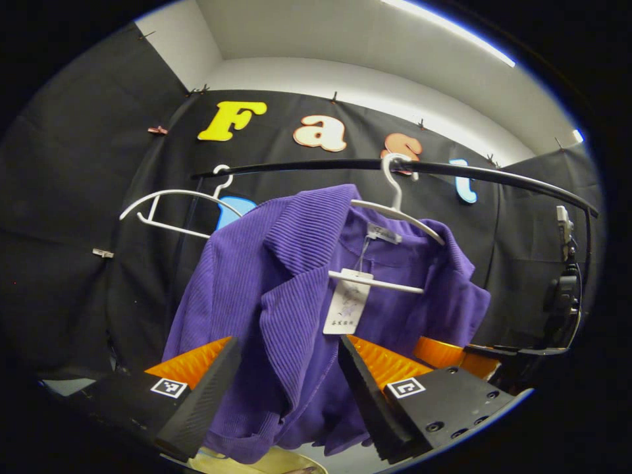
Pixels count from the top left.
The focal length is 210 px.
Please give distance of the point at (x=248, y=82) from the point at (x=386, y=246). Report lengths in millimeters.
1397 millimeters
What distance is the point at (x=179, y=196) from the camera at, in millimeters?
763 millimeters
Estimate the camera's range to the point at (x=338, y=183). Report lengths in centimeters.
79.9 centimeters
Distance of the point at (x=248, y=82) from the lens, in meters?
0.935 meters
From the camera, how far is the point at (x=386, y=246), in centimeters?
26.1 centimeters
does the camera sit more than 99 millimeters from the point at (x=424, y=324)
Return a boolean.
true
